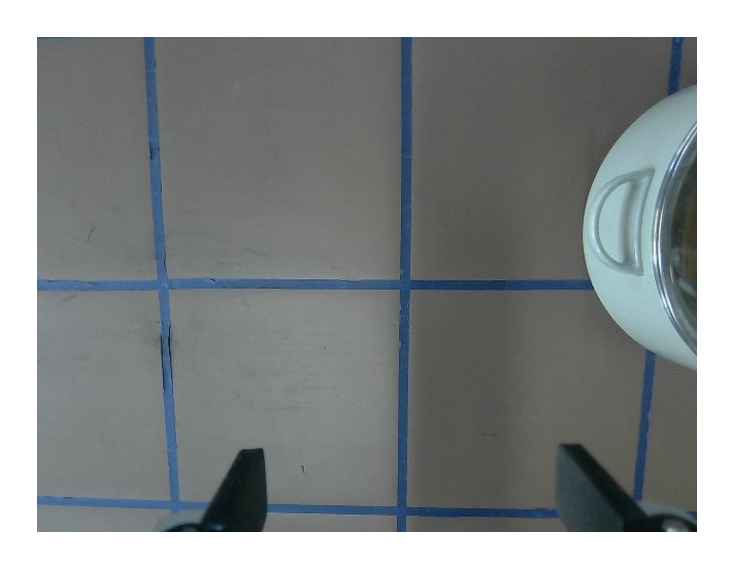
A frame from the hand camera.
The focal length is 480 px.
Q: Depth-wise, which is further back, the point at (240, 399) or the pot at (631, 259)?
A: the point at (240, 399)
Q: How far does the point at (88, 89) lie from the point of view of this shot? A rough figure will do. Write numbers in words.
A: four hundred fifty millimetres
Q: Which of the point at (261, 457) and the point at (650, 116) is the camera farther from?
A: the point at (650, 116)
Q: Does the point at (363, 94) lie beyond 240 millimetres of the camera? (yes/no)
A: yes
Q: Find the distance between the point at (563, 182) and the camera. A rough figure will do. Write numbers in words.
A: four hundred forty-three millimetres
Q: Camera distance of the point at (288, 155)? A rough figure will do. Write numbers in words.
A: four hundred fifty-one millimetres
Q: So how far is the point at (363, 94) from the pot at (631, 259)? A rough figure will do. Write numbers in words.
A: two hundred sixty-nine millimetres
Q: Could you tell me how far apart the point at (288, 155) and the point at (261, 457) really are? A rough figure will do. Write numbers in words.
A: three hundred fifty-seven millimetres
